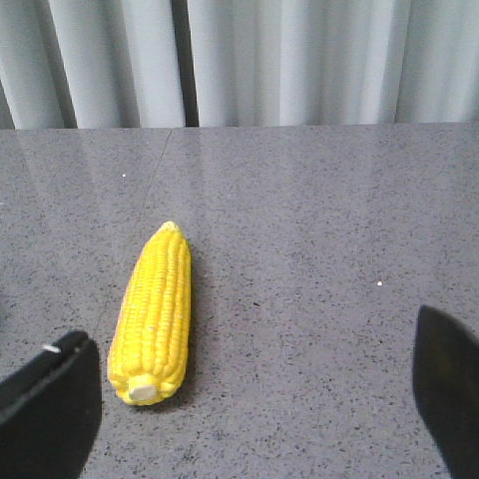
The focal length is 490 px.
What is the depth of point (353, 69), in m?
0.659
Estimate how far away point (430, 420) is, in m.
0.110
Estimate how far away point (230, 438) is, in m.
0.302
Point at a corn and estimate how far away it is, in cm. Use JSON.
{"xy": [148, 353], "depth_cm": 29.8}
